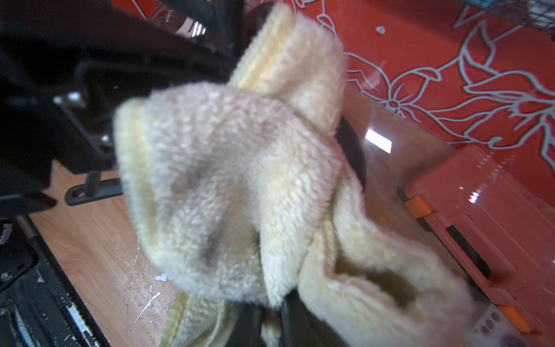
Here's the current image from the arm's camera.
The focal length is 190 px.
From the viewpoint of this photo, the orange case @ column 480, row 210 is 35 centimeters away.
From the viewpoint of this photo, the cream cloth @ column 240, row 180 is 6 centimeters away.
From the viewpoint of this photo, the spot at column 68, row 273 is 34 centimeters away.
From the viewpoint of this photo, the spot at column 419, row 229 is 39 centimeters away.
From the viewpoint of this photo, the spot at column 291, row 206 is 6 centimeters away.
